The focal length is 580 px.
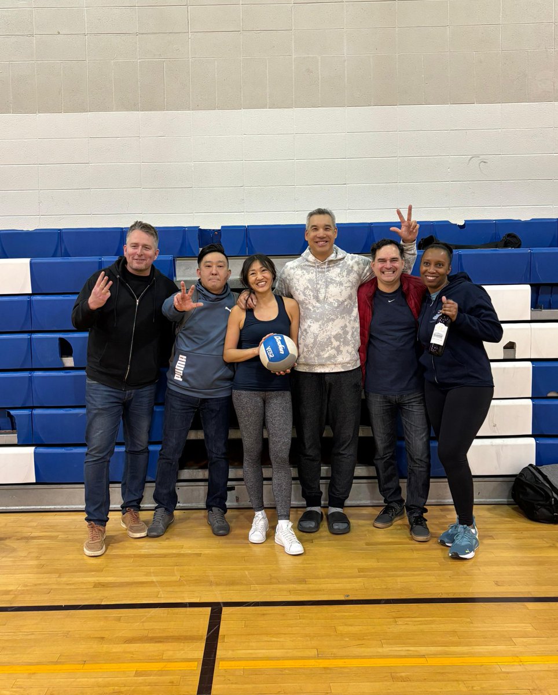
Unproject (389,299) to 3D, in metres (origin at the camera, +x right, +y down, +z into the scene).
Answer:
(0.57, -0.25, 3.03)

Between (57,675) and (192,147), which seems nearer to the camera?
(57,675)

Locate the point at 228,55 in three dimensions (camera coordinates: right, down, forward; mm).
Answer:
(-380, -2212, 4410)

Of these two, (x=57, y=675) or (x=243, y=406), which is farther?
(x=243, y=406)

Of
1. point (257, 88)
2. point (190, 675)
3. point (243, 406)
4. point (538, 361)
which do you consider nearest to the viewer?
point (190, 675)

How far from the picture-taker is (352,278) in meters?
3.04

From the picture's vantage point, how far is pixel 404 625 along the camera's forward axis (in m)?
2.24

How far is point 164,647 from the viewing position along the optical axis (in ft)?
7.02

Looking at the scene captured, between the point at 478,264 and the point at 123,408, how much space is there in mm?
2226

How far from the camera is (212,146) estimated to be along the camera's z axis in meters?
4.50

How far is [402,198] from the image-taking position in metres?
4.55

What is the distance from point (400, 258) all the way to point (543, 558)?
1616 millimetres

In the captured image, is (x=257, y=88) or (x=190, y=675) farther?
(x=257, y=88)

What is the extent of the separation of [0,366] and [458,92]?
3805 millimetres

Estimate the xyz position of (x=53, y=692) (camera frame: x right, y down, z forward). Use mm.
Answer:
(-741, 1133, 1910)

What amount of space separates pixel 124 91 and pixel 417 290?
290 centimetres

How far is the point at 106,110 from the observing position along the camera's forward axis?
4.48 meters

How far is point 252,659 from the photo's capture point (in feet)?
6.75

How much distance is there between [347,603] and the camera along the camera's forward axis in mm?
2410

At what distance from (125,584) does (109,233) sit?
7.58 ft

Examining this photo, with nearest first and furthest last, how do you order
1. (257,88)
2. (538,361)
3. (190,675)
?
(190,675)
(538,361)
(257,88)

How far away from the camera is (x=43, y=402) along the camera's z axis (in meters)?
3.47

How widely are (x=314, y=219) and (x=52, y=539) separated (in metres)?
2.20
